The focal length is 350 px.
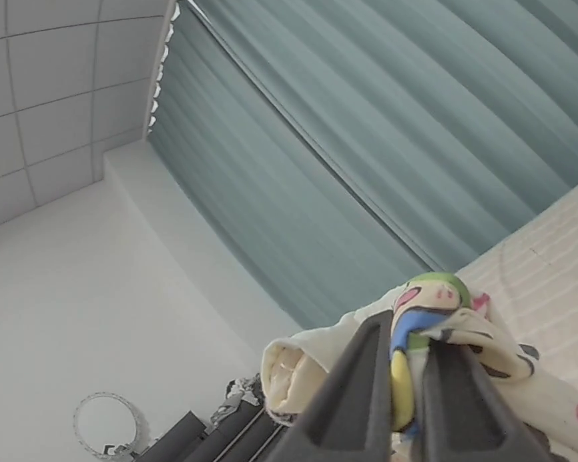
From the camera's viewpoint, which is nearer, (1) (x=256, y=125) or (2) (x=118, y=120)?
(1) (x=256, y=125)

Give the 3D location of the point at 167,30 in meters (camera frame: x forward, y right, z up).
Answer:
(2.413, -1.021, 1.454)

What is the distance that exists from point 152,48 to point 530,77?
2.66 meters

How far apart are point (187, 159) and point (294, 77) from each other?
5.013 ft

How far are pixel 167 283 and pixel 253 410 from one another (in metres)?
1.30

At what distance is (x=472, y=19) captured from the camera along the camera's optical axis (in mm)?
1032

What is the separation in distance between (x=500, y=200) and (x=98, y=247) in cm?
322.9

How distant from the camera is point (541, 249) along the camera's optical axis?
805mm

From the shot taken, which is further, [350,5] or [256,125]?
[256,125]

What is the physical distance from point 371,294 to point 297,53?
60.12 inches

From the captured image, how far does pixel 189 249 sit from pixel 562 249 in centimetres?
283.4

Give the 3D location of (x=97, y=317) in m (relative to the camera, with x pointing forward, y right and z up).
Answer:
(2.894, -1.598, -0.758)

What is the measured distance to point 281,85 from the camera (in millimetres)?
1868

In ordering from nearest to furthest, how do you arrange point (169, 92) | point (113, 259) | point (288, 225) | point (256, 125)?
1. point (256, 125)
2. point (288, 225)
3. point (169, 92)
4. point (113, 259)

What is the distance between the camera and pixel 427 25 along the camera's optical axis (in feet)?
3.82

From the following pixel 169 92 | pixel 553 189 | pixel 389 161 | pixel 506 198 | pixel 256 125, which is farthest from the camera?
pixel 169 92

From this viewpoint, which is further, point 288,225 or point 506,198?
point 288,225

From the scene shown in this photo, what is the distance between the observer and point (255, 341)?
290.2 cm

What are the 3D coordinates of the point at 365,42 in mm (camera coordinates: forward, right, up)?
(1395, 318, 853)

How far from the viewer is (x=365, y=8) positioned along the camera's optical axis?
4.296ft

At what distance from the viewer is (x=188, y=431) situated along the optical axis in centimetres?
241.7

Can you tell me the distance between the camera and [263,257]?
2.86m

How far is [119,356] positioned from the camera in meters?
2.81
